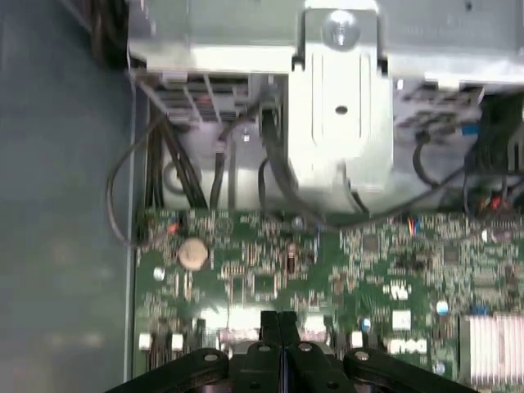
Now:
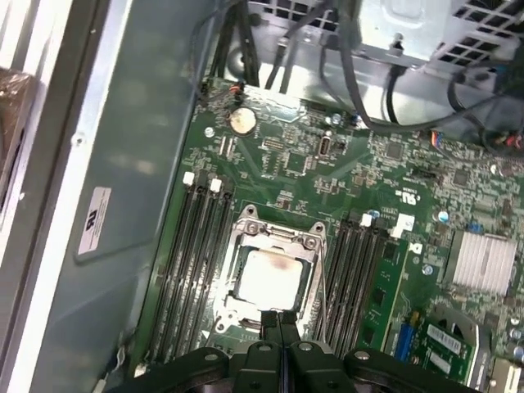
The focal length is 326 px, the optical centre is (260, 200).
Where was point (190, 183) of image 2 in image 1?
[148, 345]
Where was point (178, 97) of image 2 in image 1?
[106, 268]
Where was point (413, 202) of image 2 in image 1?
[405, 296]
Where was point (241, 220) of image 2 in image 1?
hidden
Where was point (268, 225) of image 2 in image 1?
hidden
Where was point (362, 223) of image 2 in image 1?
[353, 344]
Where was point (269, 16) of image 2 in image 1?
[197, 123]
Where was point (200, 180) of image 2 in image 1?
[158, 341]
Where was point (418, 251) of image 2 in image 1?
[424, 349]
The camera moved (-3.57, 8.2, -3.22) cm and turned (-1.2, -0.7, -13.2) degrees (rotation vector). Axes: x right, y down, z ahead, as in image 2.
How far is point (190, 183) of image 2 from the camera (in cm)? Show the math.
Match in image 1: (148, 345)
Lens distortion: small
With the camera's turn undone = (148, 345) rotated by (1.2, 0.7, 13.2) degrees = (124, 308)
Disparity in y = 308 − 183 = 125 px
Pixels from centre = 308 − 200 = 108 px
Depth = (focal length × move down − pixels from centre × move ahead) ÷ disparity = (326 × 8.2 − 108 × (-3.22)) ÷ 125 = (2673.2 − (-347.76)) ÷ 125 = 3020.96 ÷ 125 = 24.2 cm
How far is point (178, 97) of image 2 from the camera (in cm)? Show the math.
Match in image 1: (106, 268)
Lens distortion: small
With the camera's turn undone = (106, 268) rotated by (1.2, 0.7, 13.2) degrees = (101, 224)
Disparity in y = 224 − 97 = 127 px
Pixels from centre = 224 − 200 = 24 px
Depth = (focal length × move down − pixels from centre × move ahead) ÷ disparity = (326 × 8.2 − 24 × (-3.22)) ÷ 127 = (2673.2 − (-77.28)) ÷ 127 = 2750.48 ÷ 127 = 21.7 cm
